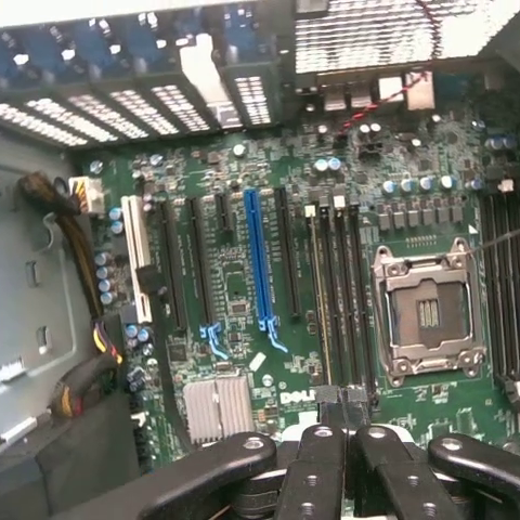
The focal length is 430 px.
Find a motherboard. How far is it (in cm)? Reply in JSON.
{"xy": [316, 255], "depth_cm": 29.7}
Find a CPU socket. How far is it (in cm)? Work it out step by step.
Position in the image: (425, 295)
Endpoints: (421, 255), (435, 370)
Size in the image = sqrt((435 - 421)^2 + (370 - 255)^2) = 116 px
Physical size: about 8.5 cm
Distance = focal length * physical size / size in the image = 430 * 8.5 / 116 = 31.5 cm
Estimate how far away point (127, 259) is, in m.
0.303
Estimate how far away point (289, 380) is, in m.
0.313
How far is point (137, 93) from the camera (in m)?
0.210
